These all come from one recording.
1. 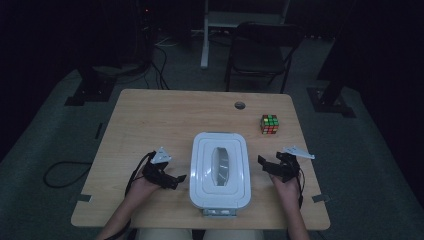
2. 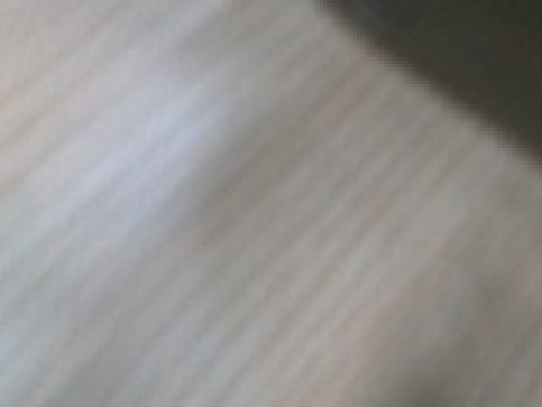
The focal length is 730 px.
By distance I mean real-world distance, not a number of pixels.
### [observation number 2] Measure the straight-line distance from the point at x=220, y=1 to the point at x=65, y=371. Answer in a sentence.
I'd say 0.093 m.

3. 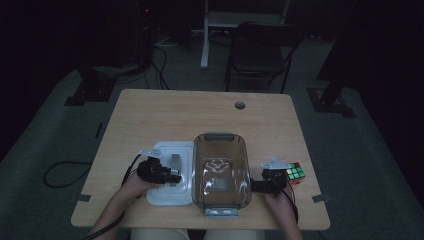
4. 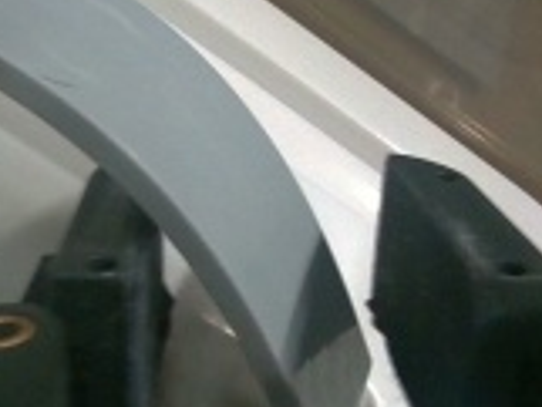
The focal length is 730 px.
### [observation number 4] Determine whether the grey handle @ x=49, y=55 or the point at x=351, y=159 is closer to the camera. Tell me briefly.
The grey handle @ x=49, y=55, by the look of it.

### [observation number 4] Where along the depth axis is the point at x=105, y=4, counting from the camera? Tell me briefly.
Roughly 0.075 m.

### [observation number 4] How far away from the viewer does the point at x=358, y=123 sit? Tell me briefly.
Looks like 0.164 m.

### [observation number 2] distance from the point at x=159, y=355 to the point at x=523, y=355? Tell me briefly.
Straight line: 0.066 m.

